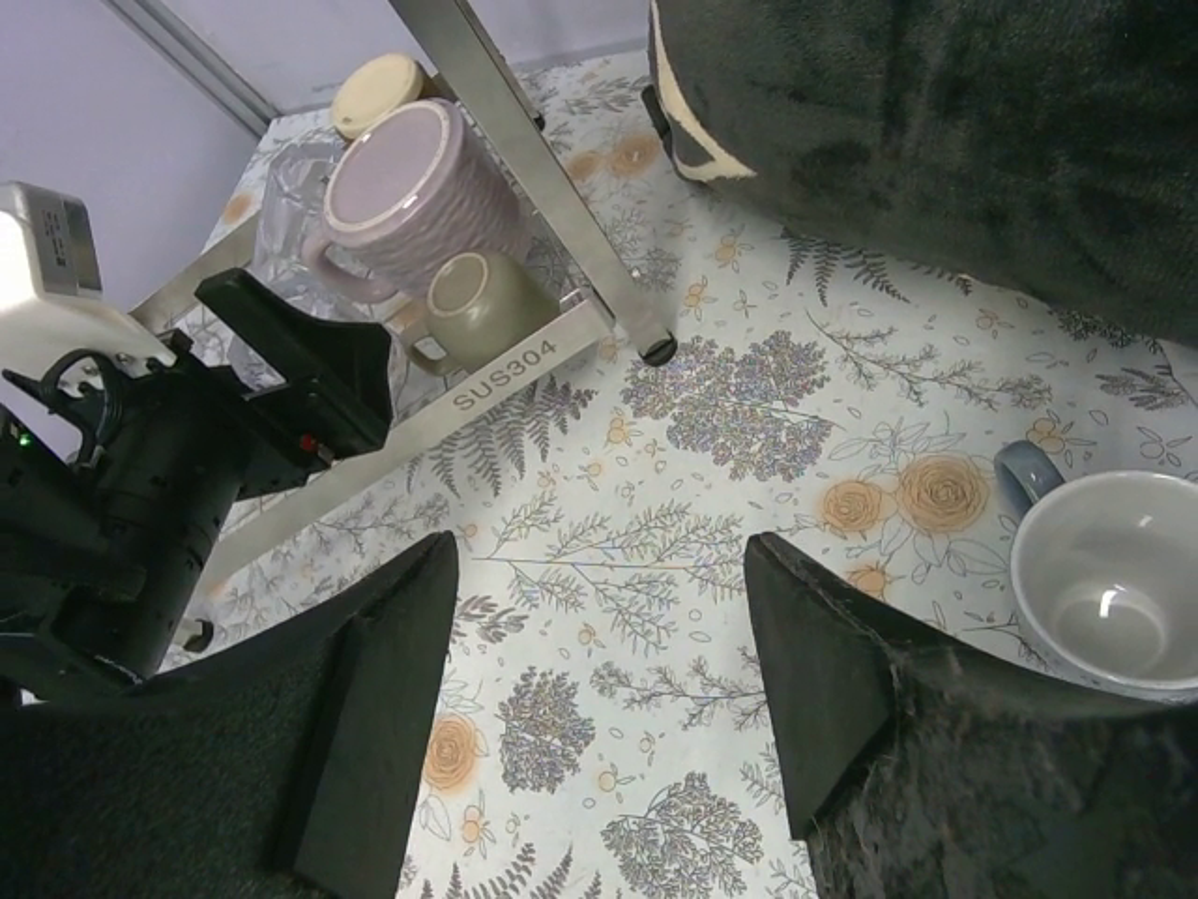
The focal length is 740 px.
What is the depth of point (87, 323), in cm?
26.1
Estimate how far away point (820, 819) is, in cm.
10.1
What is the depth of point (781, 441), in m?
0.386
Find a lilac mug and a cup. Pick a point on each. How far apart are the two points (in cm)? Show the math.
Lilac mug: at (418, 195), depth: about 37.8 cm
Cup: at (483, 304), depth: about 37.4 cm
Difference in the image plane: about 6.7 cm
Depth difference = 37.8 - 37.4 = 0.4 cm
Distance = sqrt(difference in the image plane^2 + depth difference^2) = sqrt(6.7^2 + 0.4^2) = 6.7 cm
